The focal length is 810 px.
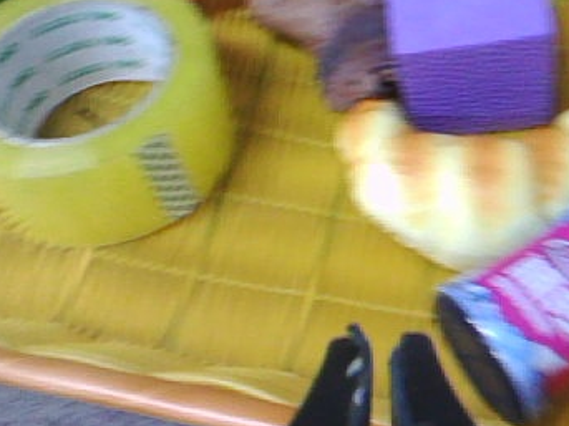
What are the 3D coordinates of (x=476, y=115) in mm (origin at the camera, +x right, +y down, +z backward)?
(78, -40, -324)

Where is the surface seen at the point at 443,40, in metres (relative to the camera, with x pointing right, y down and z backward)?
(0.059, -0.064, -0.296)

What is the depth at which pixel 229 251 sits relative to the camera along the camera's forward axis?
1.085 feet

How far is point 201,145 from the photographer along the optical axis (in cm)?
32.7

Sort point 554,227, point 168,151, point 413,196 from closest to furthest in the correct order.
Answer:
1. point 554,227
2. point 413,196
3. point 168,151

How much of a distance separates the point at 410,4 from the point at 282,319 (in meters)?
0.13

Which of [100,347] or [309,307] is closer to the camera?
[100,347]

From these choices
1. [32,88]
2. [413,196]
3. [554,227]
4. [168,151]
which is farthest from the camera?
[32,88]

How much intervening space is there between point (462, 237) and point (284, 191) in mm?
91

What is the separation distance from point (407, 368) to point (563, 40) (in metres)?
0.30

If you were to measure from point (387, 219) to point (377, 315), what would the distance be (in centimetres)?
3.6

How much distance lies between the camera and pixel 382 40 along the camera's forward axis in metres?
0.34

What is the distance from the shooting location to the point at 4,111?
348 millimetres

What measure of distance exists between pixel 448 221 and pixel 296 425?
20.0cm

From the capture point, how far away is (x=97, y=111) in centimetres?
39.0

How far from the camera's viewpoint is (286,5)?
36.9 cm

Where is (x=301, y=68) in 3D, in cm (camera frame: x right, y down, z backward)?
(0.8, -6.8, -38.1)

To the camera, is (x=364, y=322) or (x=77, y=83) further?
(x=77, y=83)

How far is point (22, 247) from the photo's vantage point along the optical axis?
348 millimetres

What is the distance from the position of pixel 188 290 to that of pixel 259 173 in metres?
0.06

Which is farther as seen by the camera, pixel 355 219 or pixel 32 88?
pixel 32 88

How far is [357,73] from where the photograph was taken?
0.34m

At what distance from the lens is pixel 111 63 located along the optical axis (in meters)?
0.38
